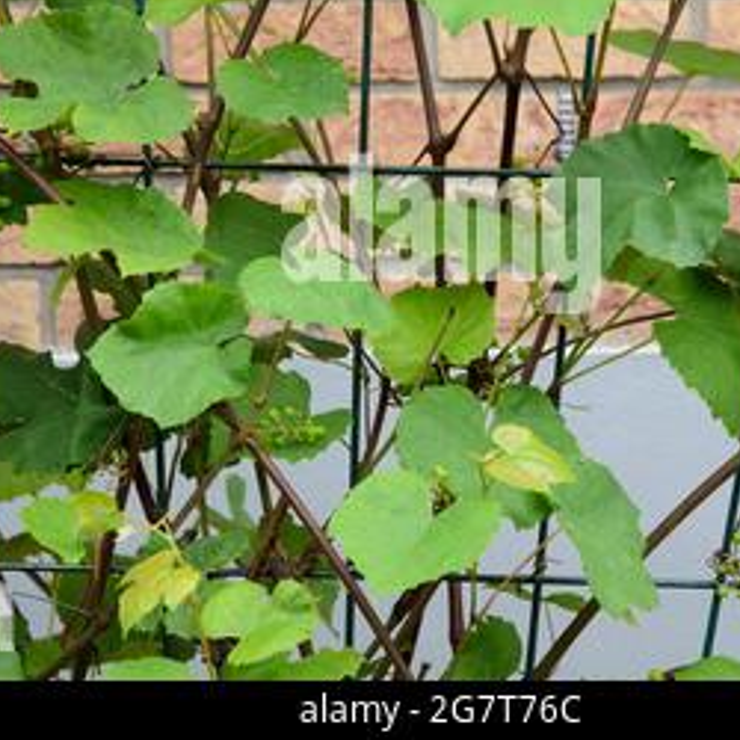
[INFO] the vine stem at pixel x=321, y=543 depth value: 2.2m
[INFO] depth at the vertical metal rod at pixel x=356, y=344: 2.3m
